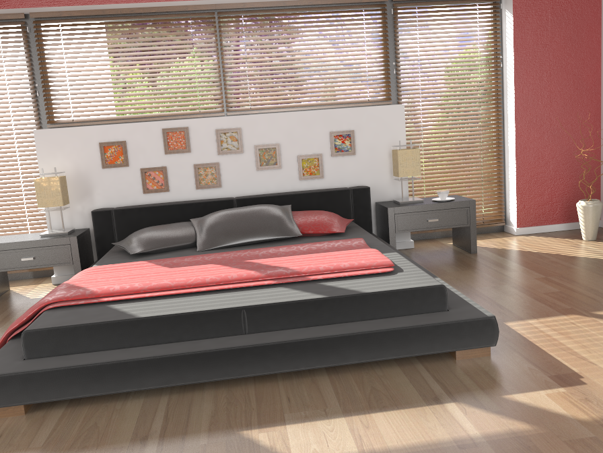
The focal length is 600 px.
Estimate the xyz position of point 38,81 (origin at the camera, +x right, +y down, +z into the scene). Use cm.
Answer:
(-209, -116, 481)

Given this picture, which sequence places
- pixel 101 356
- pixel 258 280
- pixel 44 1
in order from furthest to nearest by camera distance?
pixel 44 1
pixel 258 280
pixel 101 356

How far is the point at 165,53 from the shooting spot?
4.85m

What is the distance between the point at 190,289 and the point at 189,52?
8.68 feet

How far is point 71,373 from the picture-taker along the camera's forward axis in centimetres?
240

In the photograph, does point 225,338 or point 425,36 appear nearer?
point 225,338

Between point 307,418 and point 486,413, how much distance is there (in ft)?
2.12

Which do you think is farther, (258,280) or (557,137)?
(557,137)

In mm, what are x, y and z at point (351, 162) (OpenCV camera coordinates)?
(411, -526, 4885)

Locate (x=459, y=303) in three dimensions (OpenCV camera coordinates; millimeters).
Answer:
(745, 364, 2798)

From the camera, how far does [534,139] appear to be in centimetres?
514

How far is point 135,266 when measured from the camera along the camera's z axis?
3.49 m

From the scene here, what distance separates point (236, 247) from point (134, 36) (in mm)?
2052

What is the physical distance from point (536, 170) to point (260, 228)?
2.65 m

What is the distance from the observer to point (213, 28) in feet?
16.2

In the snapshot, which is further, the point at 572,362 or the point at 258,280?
the point at 258,280

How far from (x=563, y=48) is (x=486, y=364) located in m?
3.59

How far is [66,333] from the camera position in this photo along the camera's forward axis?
2526 mm

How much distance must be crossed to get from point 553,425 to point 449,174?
138 inches

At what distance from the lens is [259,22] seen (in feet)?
16.3

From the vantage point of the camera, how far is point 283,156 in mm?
4813

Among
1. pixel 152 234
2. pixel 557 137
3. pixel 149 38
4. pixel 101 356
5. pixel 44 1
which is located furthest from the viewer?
pixel 557 137

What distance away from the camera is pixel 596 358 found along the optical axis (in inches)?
98.9
